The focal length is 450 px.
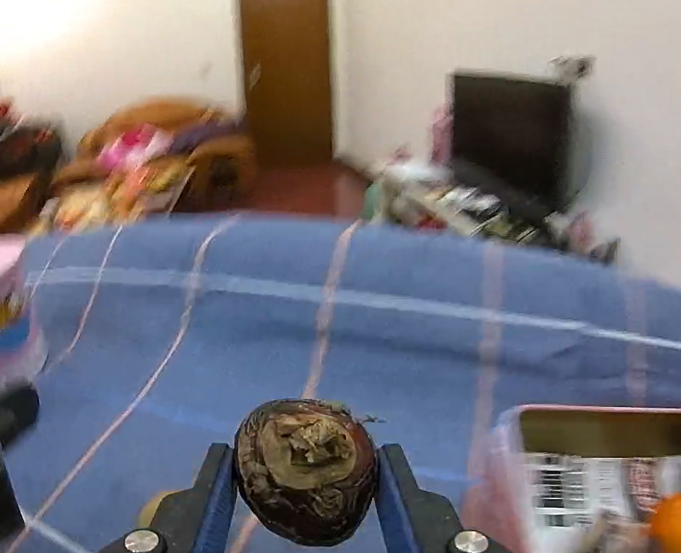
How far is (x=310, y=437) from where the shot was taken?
0.337 feet

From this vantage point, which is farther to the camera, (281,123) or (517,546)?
(281,123)

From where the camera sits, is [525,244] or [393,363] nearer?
[393,363]

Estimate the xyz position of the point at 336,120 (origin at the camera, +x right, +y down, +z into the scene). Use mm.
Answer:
(-21, -1541, 4214)

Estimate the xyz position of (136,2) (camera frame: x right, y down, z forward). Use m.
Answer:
(-1.744, -2.594, 3.220)

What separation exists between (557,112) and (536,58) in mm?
418

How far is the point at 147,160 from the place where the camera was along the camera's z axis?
9.767 feet

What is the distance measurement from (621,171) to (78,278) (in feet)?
4.788

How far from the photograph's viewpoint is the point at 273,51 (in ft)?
12.386

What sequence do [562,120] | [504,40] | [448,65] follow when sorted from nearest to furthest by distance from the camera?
1. [562,120]
2. [504,40]
3. [448,65]

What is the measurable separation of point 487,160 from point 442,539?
5.974 feet

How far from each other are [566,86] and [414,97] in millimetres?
1537

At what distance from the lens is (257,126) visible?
13.186 ft

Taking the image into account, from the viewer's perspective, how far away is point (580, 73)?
4.196 feet

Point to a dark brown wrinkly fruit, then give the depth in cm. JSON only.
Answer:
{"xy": [306, 471], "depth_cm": 9.8}

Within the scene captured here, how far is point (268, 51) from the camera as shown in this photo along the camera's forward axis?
3.760m

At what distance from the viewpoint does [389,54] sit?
289.7 centimetres

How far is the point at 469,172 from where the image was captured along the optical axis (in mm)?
1856
